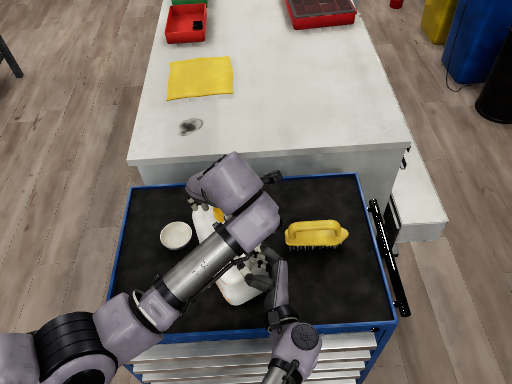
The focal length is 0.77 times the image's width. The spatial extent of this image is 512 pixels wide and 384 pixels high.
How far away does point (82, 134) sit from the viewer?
268.0 cm

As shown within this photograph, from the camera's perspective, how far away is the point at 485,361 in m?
1.645

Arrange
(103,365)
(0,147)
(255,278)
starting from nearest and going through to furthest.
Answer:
(103,365) → (255,278) → (0,147)

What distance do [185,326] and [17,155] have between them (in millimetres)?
2239

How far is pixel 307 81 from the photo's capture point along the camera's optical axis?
1436 mm

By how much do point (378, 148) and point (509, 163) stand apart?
155.2 centimetres

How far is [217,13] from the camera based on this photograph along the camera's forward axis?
1793 mm

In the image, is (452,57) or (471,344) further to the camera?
(452,57)

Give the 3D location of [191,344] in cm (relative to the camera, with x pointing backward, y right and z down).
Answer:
(-92.0, -15.0, 35.4)

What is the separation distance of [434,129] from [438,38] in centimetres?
99.7

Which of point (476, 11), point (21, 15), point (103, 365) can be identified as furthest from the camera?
point (21, 15)

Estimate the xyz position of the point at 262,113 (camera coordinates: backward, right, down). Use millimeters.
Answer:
(-1335, 22, -265)

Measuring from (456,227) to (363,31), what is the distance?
112.5 centimetres

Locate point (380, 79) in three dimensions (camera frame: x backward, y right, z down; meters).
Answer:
(-1.421, 0.447, -0.404)

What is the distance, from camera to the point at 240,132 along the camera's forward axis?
50.43 inches

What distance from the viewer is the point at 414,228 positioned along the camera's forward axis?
4.811 ft

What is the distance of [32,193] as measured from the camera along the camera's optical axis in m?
2.365

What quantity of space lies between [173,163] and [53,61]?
2.655m

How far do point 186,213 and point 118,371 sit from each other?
0.990 metres

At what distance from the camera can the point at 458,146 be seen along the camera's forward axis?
2.431 m

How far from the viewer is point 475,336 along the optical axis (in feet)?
5.612

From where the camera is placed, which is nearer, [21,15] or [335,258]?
[335,258]

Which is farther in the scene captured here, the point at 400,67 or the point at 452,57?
the point at 400,67
